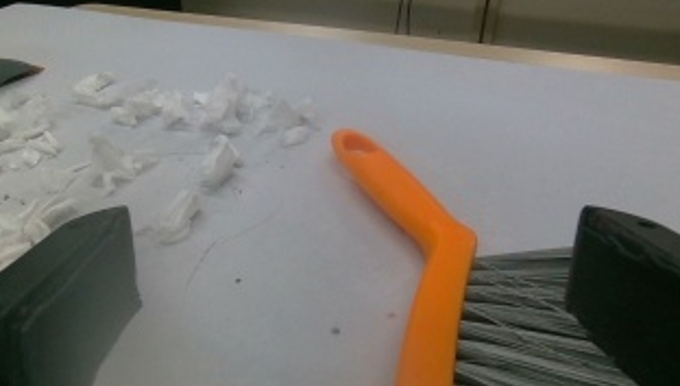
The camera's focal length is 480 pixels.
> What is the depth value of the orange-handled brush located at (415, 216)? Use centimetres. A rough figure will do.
21
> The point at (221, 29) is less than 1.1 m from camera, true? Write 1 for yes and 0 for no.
1
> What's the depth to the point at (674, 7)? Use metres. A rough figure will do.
1.24
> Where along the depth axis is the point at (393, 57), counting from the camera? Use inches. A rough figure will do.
16
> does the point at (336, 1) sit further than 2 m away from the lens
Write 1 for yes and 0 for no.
0
